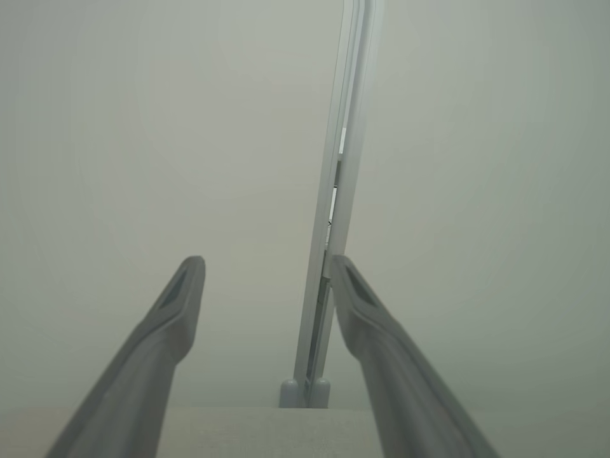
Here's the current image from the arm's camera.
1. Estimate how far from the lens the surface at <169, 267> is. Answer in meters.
0.613 meters.
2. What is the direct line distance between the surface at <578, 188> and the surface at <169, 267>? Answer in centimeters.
92.2 centimeters.
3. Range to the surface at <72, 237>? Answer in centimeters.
56.7 centimeters.
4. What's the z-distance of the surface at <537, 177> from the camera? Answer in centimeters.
73.3 centimeters.
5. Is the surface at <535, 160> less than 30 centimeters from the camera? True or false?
False.
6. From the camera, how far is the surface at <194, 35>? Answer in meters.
0.569 meters.
